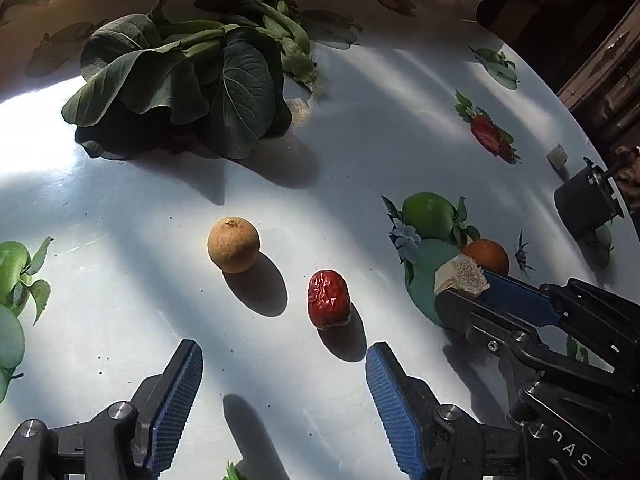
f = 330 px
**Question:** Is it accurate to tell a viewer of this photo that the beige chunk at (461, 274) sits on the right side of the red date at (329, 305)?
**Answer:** yes

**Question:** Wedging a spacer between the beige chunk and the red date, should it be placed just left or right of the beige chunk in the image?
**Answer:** left

